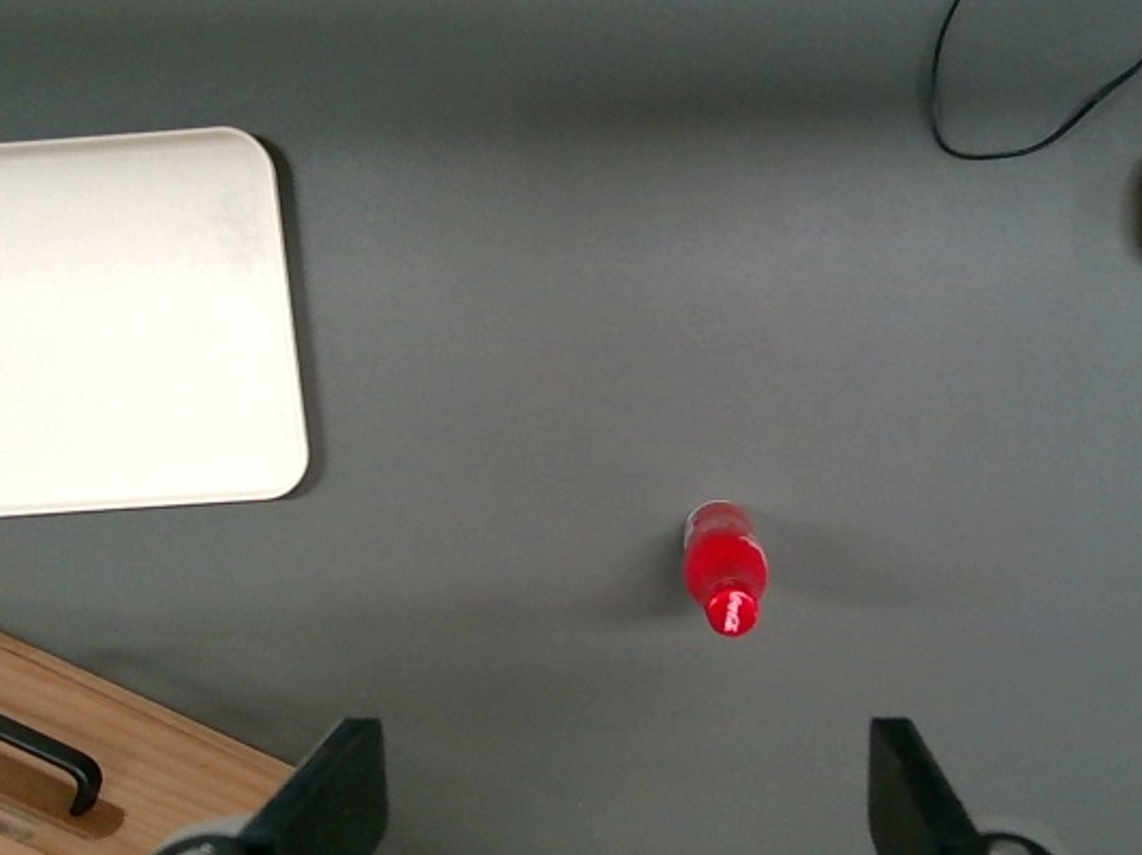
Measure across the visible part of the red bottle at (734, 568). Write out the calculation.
True size ≈ 5.2 cm
Opposite edges: (683, 568), (768, 568)
Apparent size = 768 - 683 = 85 px
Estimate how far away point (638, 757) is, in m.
0.644
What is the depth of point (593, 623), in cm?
63.0
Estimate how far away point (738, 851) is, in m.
0.654
